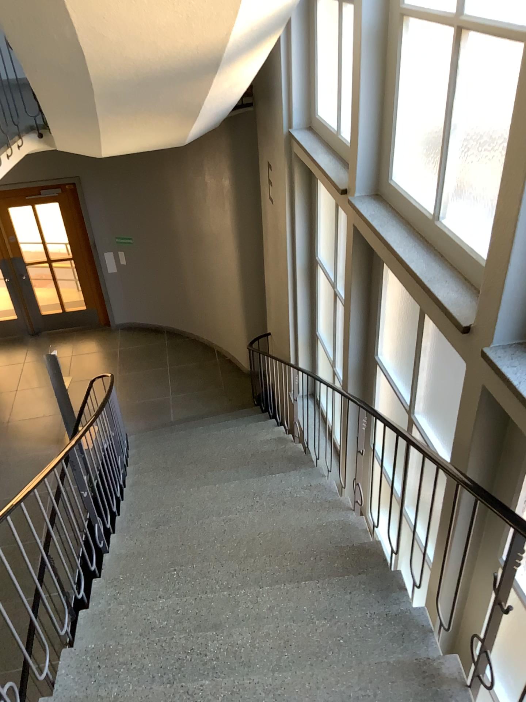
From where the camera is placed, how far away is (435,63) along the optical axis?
302cm

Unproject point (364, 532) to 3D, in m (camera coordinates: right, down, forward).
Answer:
(0.62, 1.14, 3.55)

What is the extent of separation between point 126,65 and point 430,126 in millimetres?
1672

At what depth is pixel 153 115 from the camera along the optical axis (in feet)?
13.7

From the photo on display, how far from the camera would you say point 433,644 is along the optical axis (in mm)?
2436

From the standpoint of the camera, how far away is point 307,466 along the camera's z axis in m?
4.90

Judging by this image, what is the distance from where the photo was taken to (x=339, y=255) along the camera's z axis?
3.99 m

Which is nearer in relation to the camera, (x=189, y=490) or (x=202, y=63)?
(x=202, y=63)

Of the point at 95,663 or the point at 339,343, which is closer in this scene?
the point at 95,663

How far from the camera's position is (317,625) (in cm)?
261

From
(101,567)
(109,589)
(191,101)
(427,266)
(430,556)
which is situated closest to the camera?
(430,556)

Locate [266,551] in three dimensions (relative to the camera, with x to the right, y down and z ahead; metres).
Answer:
(0.02, 1.21, 3.40)

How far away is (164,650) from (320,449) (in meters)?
2.44

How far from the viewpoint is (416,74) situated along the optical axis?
313cm

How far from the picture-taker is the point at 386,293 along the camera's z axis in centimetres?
391

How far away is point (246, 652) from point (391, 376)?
202 cm

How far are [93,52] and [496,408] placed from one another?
2.60 m

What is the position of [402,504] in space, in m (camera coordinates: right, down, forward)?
(0.69, 0.78, 2.84)

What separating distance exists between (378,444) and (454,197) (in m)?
1.41

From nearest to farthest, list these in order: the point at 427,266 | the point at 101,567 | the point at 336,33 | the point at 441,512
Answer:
the point at 441,512 < the point at 427,266 < the point at 101,567 < the point at 336,33

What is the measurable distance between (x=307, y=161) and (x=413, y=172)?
1.44m

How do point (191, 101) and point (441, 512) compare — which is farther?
point (191, 101)

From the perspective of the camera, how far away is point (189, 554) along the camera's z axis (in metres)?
3.42
